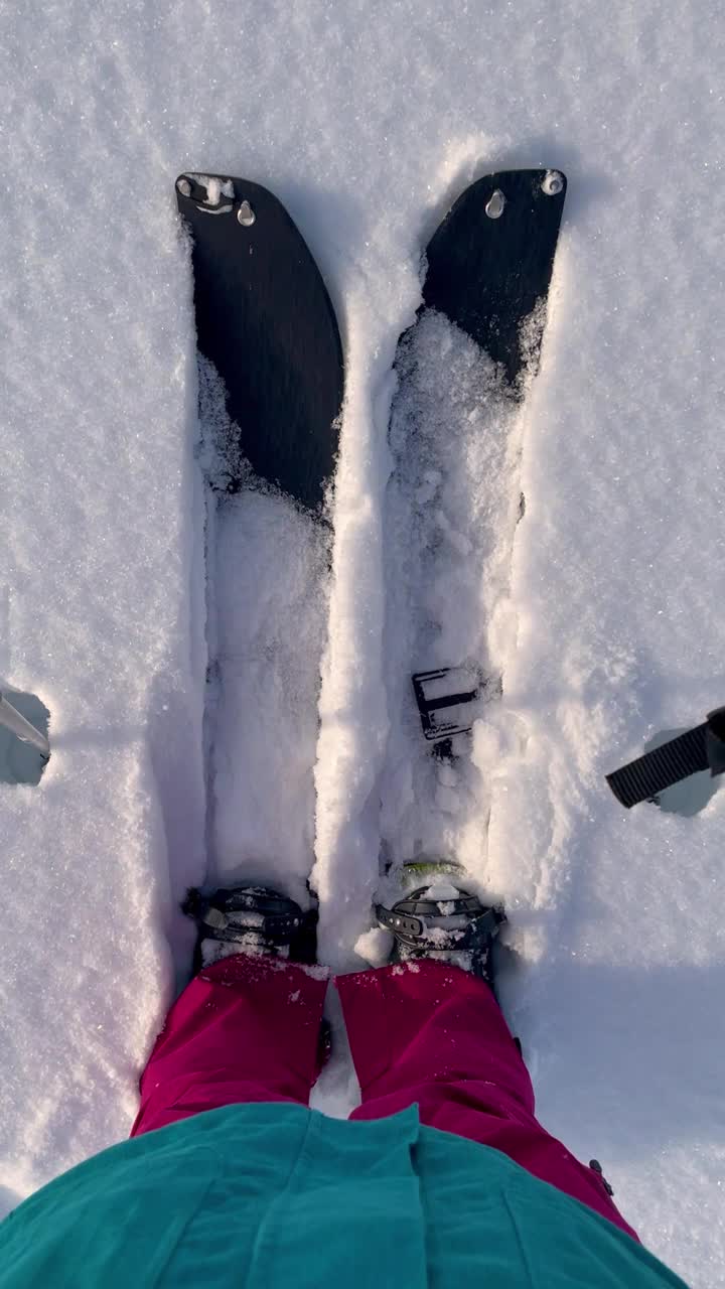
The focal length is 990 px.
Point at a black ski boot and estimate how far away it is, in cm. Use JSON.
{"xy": [251, 924], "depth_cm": 93.8}
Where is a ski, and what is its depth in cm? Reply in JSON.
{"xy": [260, 547], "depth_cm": 95.7}
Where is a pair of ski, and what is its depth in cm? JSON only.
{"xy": [293, 525], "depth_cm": 95.3}
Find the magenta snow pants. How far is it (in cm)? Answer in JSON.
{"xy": [387, 1043], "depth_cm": 90.3}
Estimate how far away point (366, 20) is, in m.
0.850
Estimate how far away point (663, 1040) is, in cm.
98.7
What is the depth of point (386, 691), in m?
0.964
